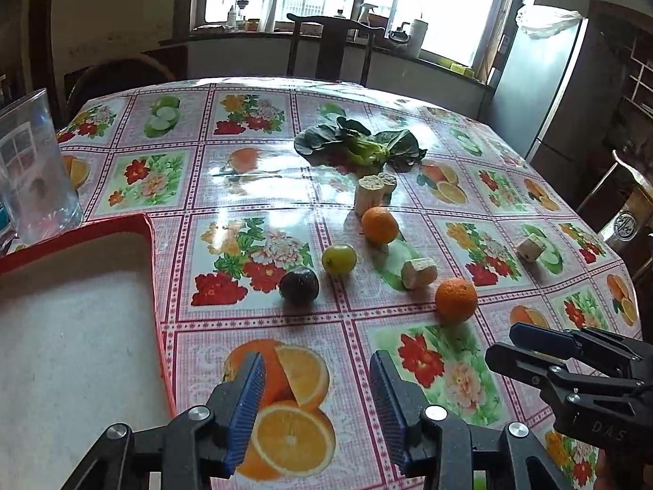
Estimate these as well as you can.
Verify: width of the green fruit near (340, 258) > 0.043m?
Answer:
nope
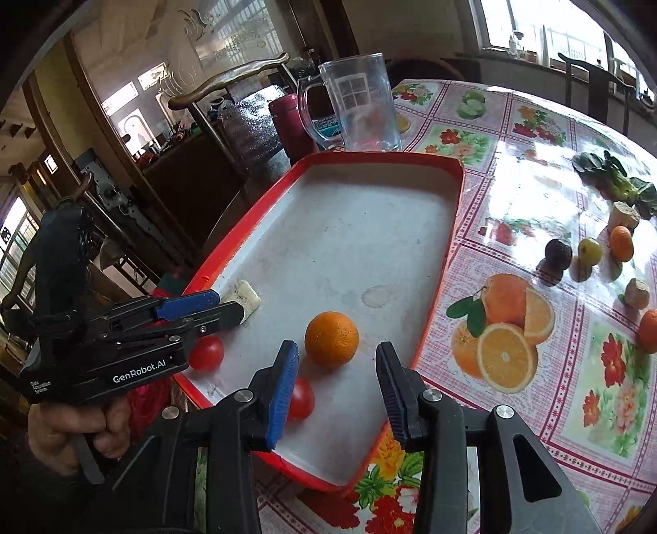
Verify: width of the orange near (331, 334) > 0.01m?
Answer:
yep
